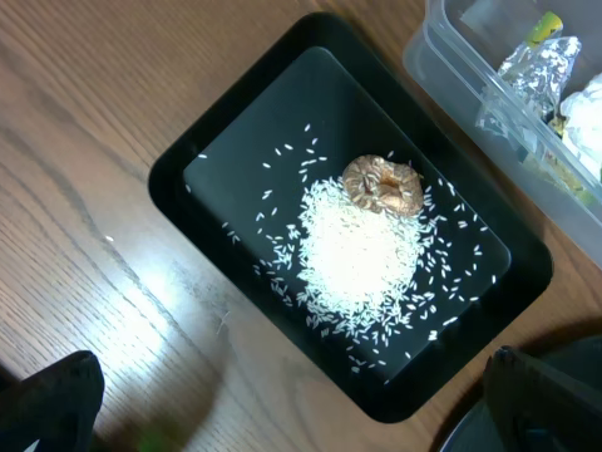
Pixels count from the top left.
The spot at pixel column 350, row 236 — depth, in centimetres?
33.1 centimetres
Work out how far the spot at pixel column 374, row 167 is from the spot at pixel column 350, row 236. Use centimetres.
5.8 centimetres
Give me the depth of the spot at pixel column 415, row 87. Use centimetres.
32.9 centimetres
